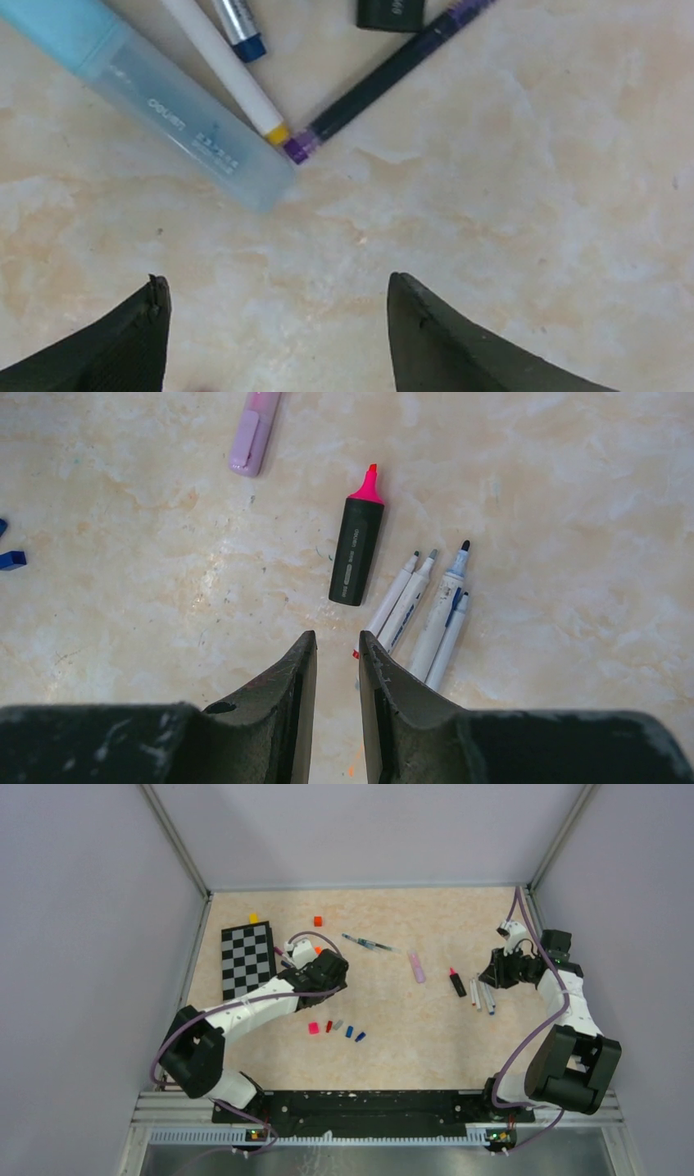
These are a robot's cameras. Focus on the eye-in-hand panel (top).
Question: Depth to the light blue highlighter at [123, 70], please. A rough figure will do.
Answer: 7 in.

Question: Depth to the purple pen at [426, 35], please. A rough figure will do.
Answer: 8 in.

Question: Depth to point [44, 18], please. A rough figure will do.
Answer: 6 in.

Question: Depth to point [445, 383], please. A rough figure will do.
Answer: 4 in.

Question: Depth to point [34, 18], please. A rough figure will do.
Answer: 6 in.

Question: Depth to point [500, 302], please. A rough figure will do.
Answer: 10 in.

